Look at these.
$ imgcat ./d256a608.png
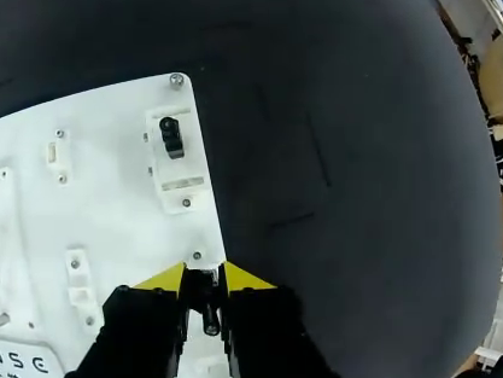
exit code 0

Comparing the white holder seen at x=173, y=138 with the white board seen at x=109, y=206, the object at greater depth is the white board.
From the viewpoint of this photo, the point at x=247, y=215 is 16.3cm away.
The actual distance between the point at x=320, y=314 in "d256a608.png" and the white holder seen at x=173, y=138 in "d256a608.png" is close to 15.6cm.
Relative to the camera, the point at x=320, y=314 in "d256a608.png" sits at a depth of 16.8cm.
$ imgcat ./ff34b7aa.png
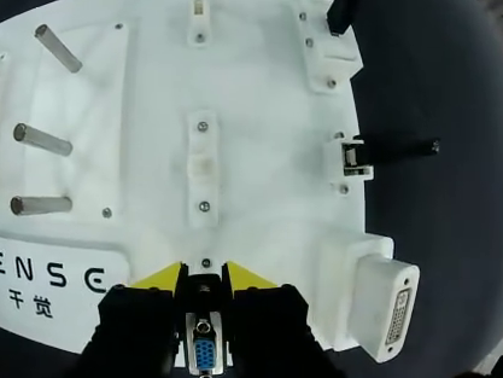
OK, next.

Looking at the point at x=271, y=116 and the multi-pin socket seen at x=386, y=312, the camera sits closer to the multi-pin socket seen at x=386, y=312.
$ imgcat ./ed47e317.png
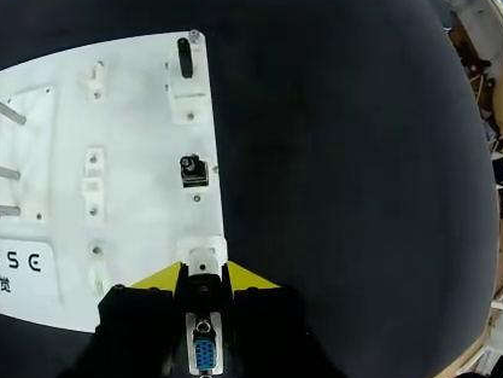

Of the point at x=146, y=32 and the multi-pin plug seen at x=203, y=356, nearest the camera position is the multi-pin plug seen at x=203, y=356.
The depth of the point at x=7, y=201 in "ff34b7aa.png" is 10.5cm.
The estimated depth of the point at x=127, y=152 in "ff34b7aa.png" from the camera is 12.0cm.
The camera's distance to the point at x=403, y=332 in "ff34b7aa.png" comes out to 8.4cm.
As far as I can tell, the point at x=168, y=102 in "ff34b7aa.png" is 12.5cm from the camera.
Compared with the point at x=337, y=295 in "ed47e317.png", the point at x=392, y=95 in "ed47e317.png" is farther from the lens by 3.8cm.
